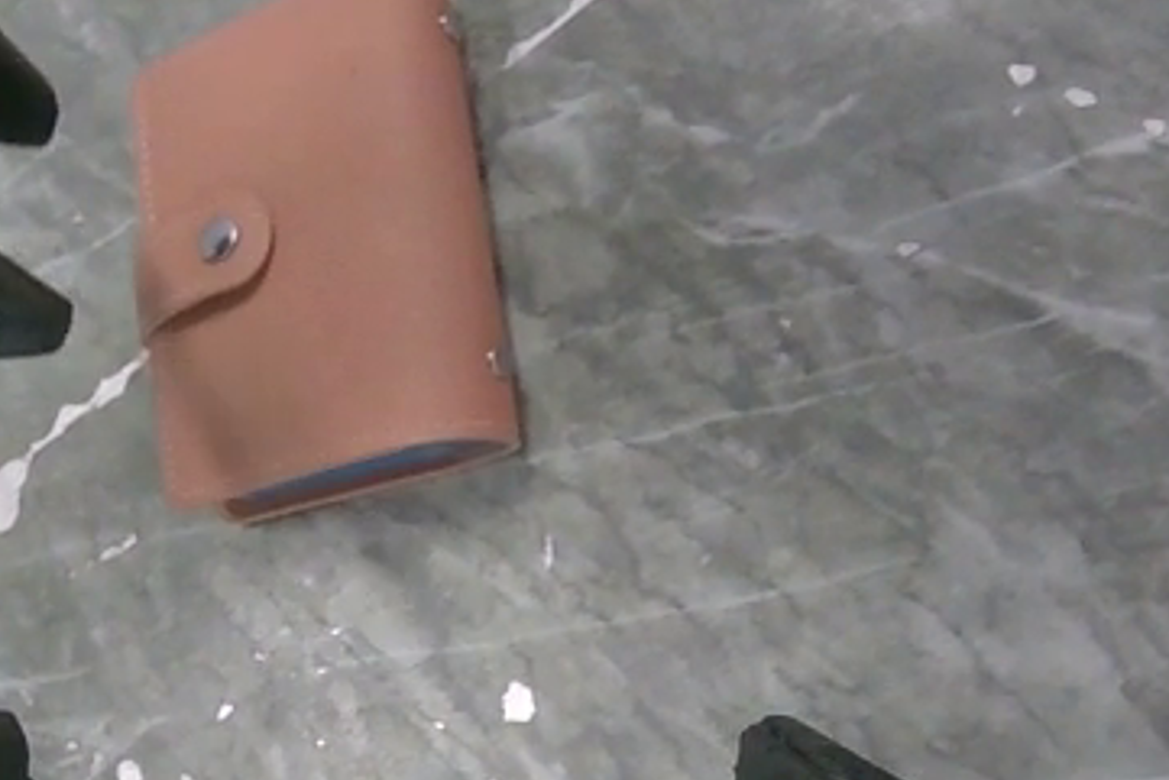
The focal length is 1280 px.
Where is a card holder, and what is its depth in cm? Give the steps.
Pixel: (322, 318)
Opposite edges: (137, 264), (486, 210)
Size in the image = √((486 − 137)² + (264 − 210)²) = 353 px
Real size ≈ 7.6 cm
Distance from the camera = focal length × real size ÷ size in the image = 1280 × 7.6 ÷ 353 = 27.6 cm
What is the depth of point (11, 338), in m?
0.22
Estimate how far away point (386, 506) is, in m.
0.27
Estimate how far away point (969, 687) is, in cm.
21.6
